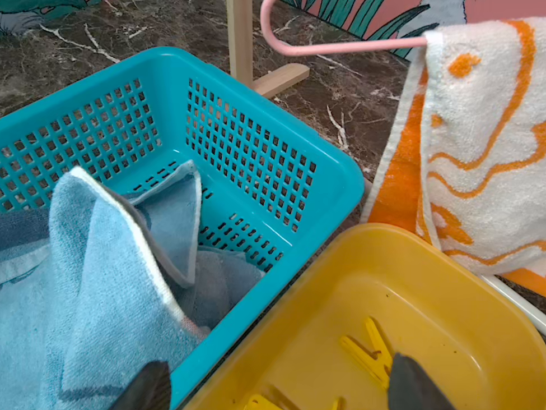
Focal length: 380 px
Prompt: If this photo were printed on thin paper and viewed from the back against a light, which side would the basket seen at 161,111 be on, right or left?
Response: right

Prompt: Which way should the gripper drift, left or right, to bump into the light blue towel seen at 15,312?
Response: left

